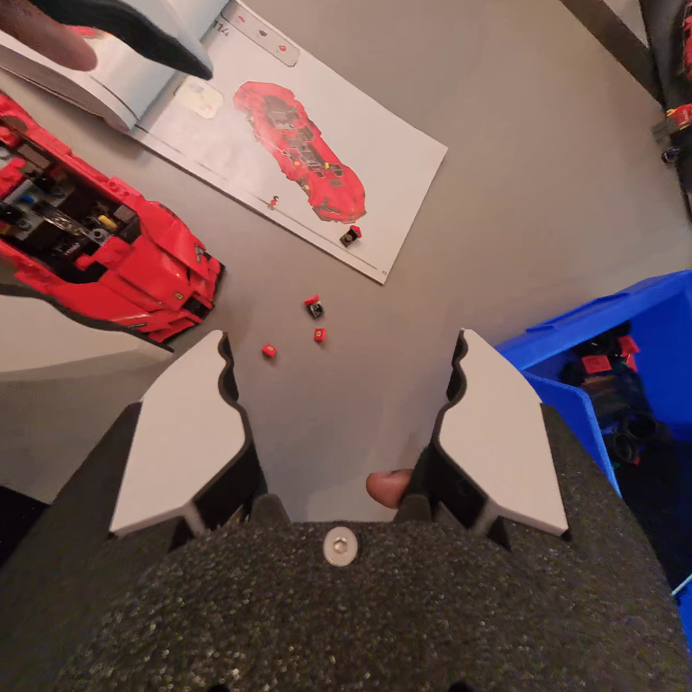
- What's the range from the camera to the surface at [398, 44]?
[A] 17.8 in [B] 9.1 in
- B
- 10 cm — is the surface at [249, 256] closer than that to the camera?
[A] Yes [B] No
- B
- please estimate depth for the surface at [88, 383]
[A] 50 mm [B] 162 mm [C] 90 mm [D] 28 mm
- B
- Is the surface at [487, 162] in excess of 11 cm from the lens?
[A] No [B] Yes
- B
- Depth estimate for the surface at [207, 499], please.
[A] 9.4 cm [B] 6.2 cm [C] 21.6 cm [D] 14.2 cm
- B
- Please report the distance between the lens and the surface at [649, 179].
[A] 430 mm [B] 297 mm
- B
